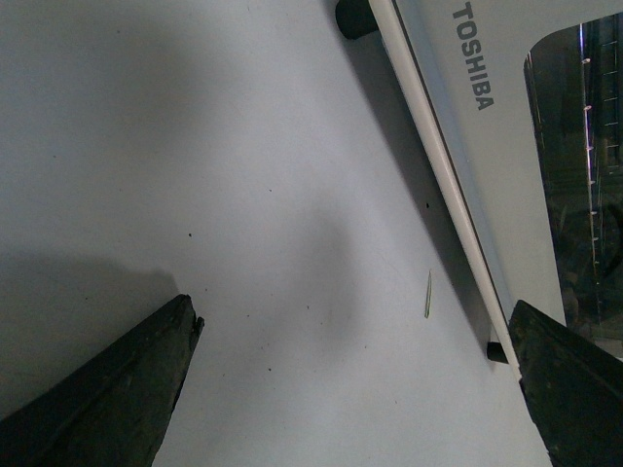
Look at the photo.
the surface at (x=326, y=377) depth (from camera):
15 centimetres
